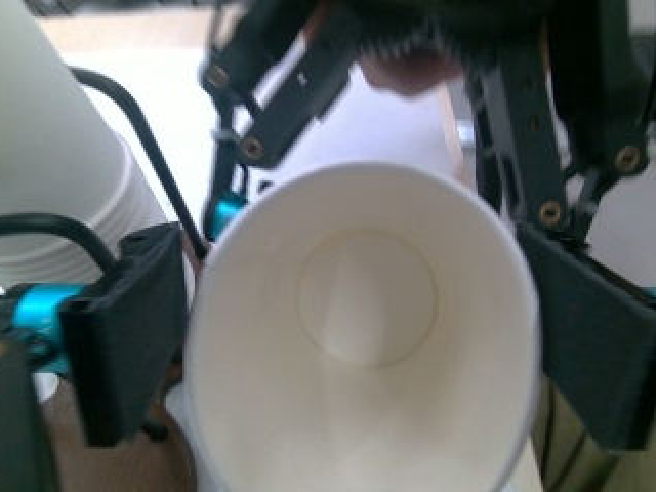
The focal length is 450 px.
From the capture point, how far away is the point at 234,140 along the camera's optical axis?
0.121 metres

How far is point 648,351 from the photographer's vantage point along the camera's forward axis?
6.5 centimetres

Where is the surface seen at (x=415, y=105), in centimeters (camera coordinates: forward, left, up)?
(35.8, -6.9, 11.2)

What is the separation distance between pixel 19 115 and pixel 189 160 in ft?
0.671

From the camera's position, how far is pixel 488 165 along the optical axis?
5.23 inches

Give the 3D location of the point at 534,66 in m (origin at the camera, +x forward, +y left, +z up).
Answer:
(0.110, -0.050, 0.043)

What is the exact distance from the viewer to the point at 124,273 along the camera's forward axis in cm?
7.3

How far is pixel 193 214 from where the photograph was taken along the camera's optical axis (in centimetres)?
30.0

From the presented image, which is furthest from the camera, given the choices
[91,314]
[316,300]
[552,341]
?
[316,300]

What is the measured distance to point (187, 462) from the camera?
199 mm

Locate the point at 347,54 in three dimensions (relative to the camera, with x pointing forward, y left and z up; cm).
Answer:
(11.3, -0.5, 4.9)

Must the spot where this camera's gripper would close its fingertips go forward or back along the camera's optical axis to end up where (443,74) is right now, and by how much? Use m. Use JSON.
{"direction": "forward", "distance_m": 0.042}

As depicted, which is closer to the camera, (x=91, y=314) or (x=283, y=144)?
(x=91, y=314)

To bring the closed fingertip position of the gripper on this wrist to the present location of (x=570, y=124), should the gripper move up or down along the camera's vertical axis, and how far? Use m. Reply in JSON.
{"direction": "up", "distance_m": 0.040}

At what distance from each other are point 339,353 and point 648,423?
0.066 m

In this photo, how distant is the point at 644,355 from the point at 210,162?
1.005 feet

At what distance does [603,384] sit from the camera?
7.2 centimetres

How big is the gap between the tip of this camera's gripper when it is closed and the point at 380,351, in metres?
0.023

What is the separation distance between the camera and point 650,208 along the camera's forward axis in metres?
1.204

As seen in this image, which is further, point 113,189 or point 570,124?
point 113,189

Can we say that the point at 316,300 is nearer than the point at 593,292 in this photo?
No

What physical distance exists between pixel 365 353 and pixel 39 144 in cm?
11.9

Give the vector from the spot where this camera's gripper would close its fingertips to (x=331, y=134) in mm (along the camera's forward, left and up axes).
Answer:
(227, 2, 93)

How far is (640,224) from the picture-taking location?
46.23 inches

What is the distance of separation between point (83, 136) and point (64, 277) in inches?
2.18

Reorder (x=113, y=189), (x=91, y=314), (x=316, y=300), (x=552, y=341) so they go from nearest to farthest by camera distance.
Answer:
(x=91, y=314) → (x=552, y=341) → (x=316, y=300) → (x=113, y=189)

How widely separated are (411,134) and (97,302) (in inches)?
12.01
